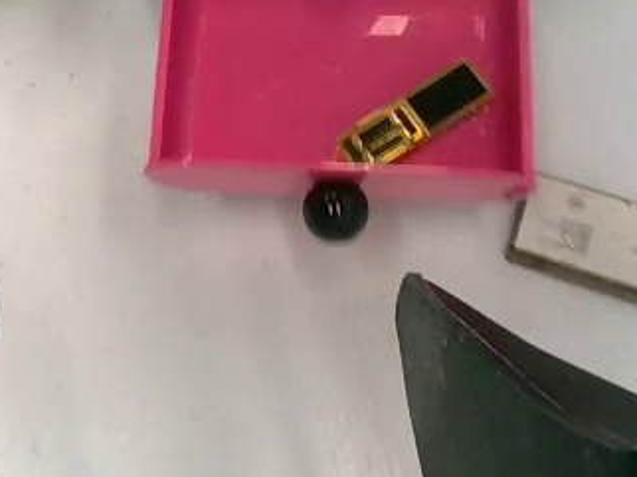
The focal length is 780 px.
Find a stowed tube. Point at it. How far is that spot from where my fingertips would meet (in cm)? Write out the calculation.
Where the fingertips would meet: at (193, 298), depth ≈ 14.9 cm
Stowed tube: at (414, 113), depth ≈ 36.5 cm
Forward = object depth - fingertip depth = 36.5 - 14.9 = 21.6 cm
Right of the fingertips ≈ 9.5 cm
Down from the fingertips ≈ -6.3 cm
Distance = √(forward² + right² + down²) = √(21.6² + 9.5² + (-6.3)²) = 24.4 cm
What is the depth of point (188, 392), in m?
0.399
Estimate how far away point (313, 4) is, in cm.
39.2
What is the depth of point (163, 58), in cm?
36.9
